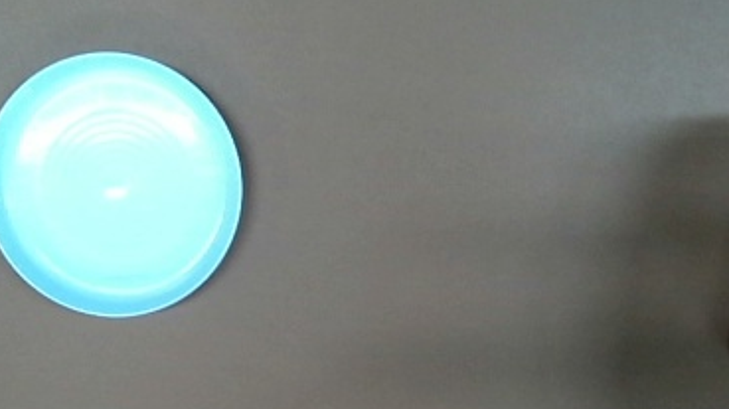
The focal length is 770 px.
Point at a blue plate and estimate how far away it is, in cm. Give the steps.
Position in the image: (111, 166)
Endpoints: (112, 54), (112, 317)
Apparent span = 317 − 54 = 263 px
True span ≈ 18.5 cm
Distance = focal length × true span ÷ apparent span = 770 × 18.5 ÷ 263 = 54.2 cm
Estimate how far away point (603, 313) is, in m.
0.573
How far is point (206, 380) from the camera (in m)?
0.587
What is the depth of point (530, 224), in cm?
56.1
